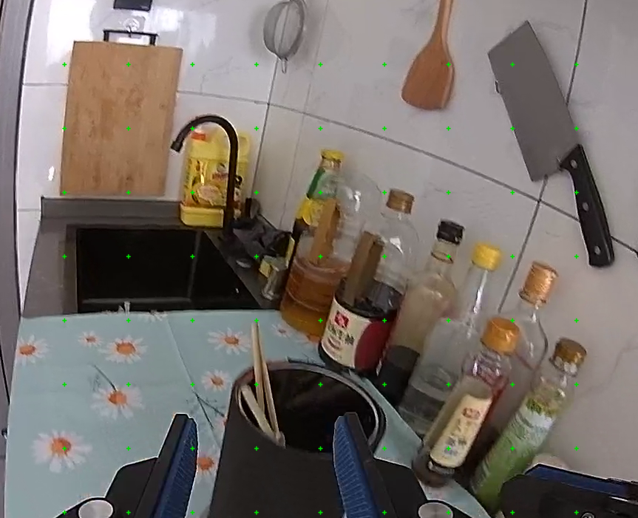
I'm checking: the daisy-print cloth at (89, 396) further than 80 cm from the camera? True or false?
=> false
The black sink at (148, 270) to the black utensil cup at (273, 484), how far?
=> approx. 87.0 cm
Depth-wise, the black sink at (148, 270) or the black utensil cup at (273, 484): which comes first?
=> the black utensil cup
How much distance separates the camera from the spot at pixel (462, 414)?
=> approx. 42.6 cm
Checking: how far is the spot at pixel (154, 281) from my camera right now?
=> approx. 104.7 cm
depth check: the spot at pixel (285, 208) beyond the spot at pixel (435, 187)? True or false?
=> true
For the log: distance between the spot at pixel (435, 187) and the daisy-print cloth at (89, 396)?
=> approx. 52.1 cm
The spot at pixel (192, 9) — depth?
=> approx. 91.9 cm
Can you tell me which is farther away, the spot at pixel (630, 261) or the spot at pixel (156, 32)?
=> the spot at pixel (156, 32)
